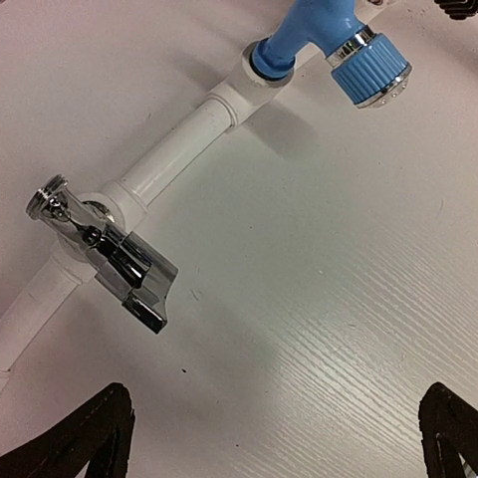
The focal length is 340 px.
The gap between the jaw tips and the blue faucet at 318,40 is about sixteen centimetres.
